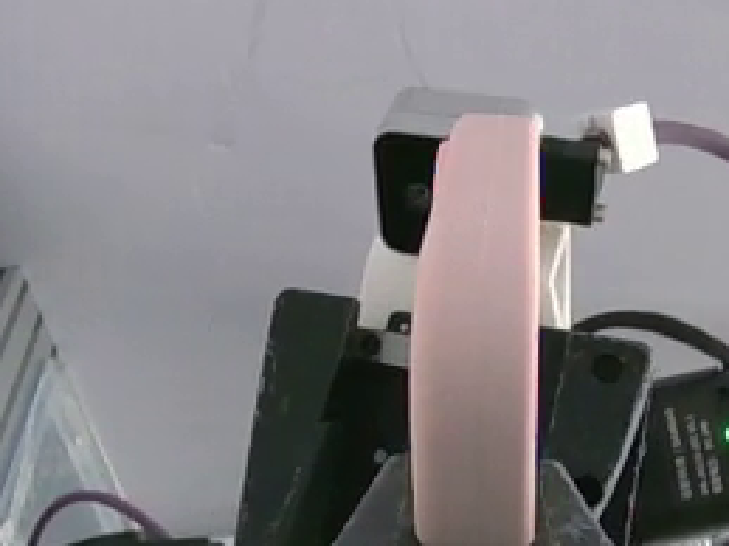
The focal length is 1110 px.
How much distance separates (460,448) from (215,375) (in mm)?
790

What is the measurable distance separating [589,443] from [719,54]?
0.55 metres

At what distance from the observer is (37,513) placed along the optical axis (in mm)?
760

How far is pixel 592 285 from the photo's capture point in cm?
84.2

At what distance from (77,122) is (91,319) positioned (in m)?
0.16

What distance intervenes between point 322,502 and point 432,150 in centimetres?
9.5

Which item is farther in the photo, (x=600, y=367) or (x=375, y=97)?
(x=375, y=97)

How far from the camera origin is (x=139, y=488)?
93.7 cm

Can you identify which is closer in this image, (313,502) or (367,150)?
(313,502)

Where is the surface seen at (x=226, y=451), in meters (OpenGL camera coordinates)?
(-0.111, -0.147, -0.918)

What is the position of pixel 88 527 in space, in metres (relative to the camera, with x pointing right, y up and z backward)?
(-0.207, -0.194, -0.852)

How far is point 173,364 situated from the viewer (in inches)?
34.31

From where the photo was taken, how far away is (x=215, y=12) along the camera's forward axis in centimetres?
72.5

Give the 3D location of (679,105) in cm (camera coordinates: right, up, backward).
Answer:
(22.1, 11.7, -76.2)

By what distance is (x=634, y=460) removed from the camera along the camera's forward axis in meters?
0.30

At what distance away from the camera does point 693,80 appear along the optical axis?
75.2 centimetres

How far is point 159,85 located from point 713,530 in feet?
1.71

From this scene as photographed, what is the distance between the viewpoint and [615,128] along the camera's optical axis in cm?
30.9

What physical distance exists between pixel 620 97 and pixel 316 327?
52.2 cm

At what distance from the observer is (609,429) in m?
0.26
